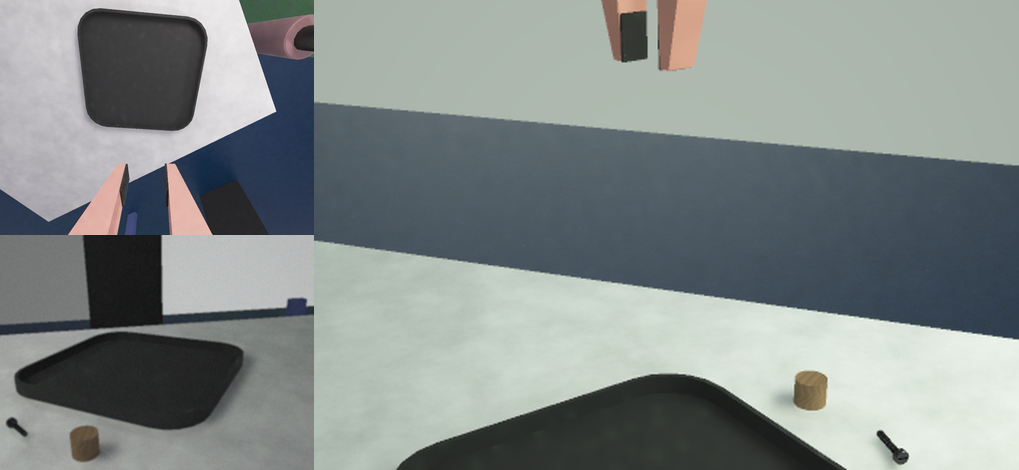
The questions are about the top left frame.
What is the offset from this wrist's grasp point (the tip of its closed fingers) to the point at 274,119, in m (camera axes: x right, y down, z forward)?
(1.088, -0.031, 1.392)

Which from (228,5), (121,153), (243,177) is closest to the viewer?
(228,5)

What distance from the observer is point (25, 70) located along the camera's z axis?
404mm

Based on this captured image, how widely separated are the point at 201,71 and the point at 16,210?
108.86 inches

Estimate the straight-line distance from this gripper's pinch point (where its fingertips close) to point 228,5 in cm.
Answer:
38.8

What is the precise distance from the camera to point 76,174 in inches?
21.75

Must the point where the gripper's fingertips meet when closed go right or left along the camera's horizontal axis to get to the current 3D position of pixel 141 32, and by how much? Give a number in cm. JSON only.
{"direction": "left", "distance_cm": 2.7}

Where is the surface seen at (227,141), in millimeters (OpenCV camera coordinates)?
(696, 233, 1631)

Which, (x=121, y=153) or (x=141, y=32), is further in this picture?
(x=121, y=153)

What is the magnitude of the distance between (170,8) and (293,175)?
227.8 centimetres

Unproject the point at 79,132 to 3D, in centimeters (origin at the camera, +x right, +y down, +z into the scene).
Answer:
(-22.6, 4.5, 48.2)

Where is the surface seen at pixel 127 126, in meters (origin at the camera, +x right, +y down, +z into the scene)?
(-0.079, 0.024, 0.455)

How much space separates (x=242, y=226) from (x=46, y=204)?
1.600m

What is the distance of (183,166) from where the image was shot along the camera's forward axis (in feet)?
5.796

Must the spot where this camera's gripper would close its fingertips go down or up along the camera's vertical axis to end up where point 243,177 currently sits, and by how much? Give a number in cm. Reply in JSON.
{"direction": "down", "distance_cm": 61.5}

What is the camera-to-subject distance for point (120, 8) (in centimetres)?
35.1

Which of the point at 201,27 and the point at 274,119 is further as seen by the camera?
the point at 274,119

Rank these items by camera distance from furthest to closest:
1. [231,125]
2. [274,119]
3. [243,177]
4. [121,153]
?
[243,177] → [274,119] → [121,153] → [231,125]

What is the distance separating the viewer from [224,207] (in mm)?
1696

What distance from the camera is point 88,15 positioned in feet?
1.135

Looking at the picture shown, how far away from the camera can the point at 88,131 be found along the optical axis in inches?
18.94

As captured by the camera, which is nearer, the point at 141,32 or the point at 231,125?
the point at 141,32

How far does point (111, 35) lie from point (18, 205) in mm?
2578

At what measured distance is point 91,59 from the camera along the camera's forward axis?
0.391 meters

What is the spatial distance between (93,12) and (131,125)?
0.274 metres

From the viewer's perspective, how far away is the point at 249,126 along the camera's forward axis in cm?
156.1

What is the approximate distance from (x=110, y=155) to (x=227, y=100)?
38.0 cm
